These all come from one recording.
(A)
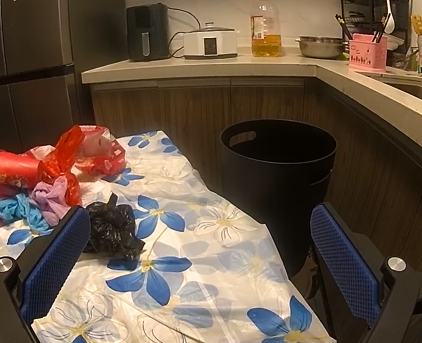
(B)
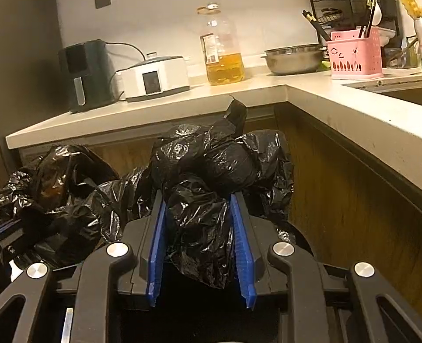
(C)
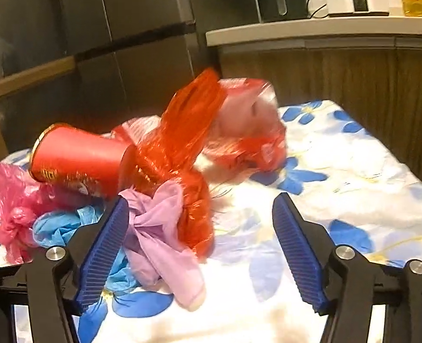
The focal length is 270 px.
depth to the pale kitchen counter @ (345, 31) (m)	0.65
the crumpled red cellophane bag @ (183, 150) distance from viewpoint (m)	0.22
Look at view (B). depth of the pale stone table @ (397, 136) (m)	0.22
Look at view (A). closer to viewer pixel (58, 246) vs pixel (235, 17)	pixel (58, 246)
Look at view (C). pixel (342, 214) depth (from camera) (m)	0.22
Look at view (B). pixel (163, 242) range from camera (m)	0.10
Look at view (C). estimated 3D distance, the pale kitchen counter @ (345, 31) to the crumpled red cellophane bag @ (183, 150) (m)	0.71
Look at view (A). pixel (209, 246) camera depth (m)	0.37
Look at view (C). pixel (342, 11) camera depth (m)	0.80
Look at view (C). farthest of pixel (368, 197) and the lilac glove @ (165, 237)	pixel (368, 197)
